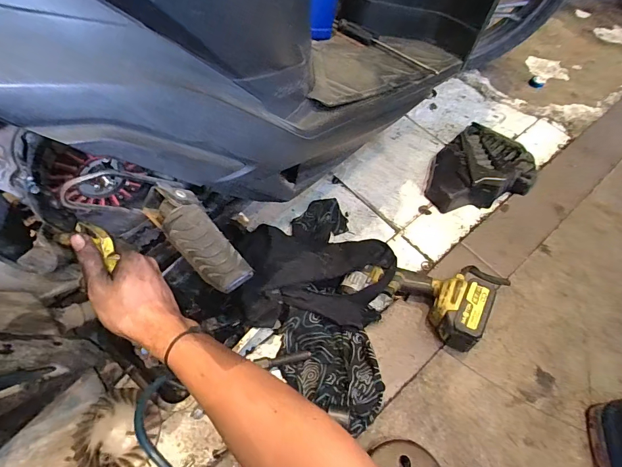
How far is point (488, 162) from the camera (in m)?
0.83
